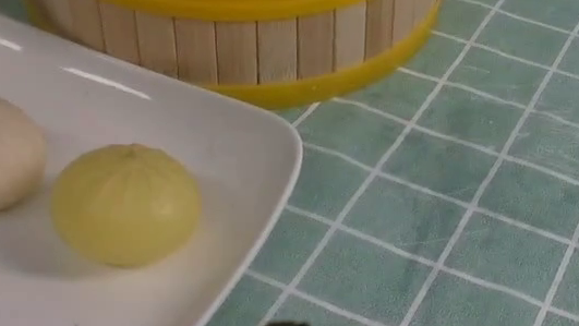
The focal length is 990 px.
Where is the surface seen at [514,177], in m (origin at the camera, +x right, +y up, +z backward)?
(0.104, -0.007, -0.454)

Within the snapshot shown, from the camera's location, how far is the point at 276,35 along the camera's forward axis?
0.47m

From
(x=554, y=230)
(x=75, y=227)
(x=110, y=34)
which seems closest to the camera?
(x=75, y=227)

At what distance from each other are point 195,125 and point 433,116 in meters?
0.12

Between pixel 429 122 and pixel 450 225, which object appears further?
pixel 429 122

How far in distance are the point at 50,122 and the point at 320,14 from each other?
13.1cm

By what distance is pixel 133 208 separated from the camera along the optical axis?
0.39m

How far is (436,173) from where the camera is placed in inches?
18.04

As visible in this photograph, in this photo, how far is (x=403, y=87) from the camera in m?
0.51

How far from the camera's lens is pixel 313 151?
47.0 centimetres

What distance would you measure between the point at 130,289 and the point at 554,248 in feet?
0.58

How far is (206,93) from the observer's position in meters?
0.47

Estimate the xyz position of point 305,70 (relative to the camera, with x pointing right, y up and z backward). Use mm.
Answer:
(8, 45, -485)

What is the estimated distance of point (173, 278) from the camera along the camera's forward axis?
406mm

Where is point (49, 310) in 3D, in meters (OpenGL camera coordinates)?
(-0.088, -0.055, -0.397)

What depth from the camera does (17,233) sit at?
0.43 meters

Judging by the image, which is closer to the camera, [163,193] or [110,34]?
[163,193]

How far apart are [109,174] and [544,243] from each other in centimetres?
18.2

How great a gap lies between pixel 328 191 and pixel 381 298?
6.6 cm

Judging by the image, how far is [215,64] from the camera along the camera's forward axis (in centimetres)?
47.8

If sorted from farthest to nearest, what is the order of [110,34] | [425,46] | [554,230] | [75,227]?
[425,46] > [110,34] > [554,230] > [75,227]

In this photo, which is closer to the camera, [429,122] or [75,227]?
[75,227]

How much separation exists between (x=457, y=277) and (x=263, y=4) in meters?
0.15
